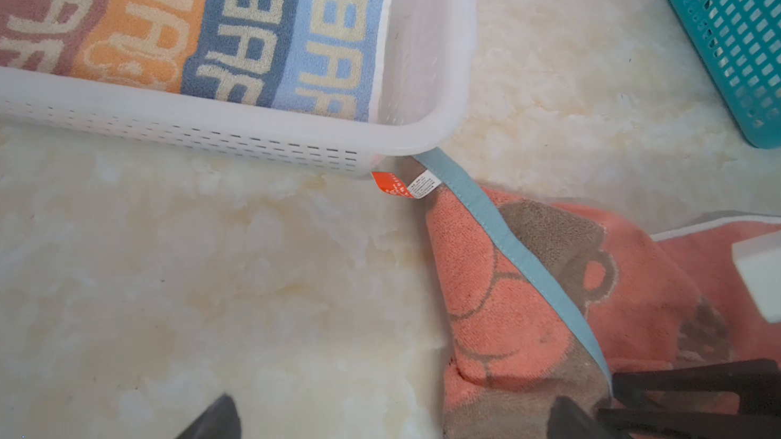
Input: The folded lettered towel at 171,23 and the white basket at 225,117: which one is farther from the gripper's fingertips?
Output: the folded lettered towel
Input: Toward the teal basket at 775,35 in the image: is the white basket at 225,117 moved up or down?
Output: up
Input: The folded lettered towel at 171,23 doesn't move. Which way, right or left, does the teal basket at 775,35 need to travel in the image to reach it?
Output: left
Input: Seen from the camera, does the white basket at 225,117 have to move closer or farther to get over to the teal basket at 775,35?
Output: farther
